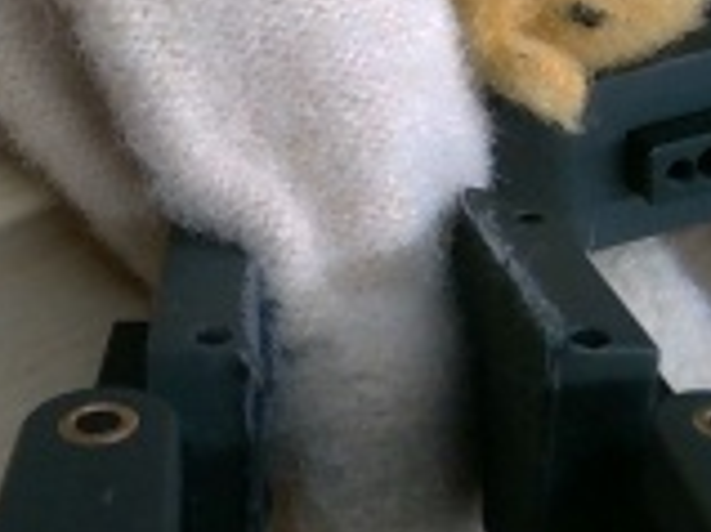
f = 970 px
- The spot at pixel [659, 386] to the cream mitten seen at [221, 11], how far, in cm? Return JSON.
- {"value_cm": 4.8}
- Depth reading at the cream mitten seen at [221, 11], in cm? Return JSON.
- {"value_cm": 8.4}
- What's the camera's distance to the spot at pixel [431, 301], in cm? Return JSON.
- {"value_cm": 9.2}
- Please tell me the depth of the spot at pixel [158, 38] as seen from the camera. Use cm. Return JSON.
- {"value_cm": 8.4}
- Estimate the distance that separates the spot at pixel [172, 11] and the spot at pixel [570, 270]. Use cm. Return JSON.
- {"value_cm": 4.1}
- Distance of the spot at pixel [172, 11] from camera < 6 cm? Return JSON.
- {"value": false}
